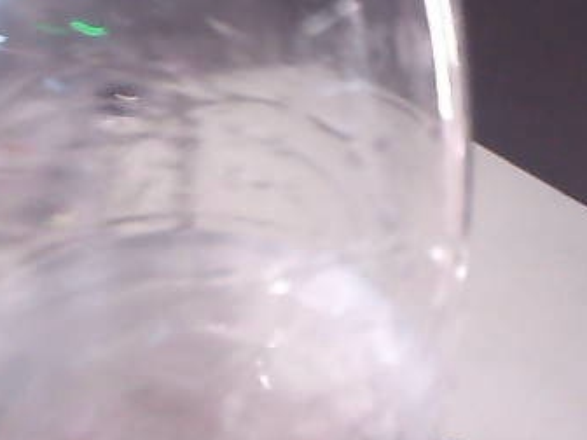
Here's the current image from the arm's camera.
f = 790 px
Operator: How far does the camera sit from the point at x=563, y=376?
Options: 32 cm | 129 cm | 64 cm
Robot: 32 cm
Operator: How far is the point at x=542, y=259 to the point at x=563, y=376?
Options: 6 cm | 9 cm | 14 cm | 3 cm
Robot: 9 cm
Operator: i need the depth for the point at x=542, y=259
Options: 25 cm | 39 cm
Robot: 39 cm
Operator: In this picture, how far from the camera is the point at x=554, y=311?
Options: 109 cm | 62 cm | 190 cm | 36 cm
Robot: 36 cm
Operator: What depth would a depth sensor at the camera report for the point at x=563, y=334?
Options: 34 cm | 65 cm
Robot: 34 cm
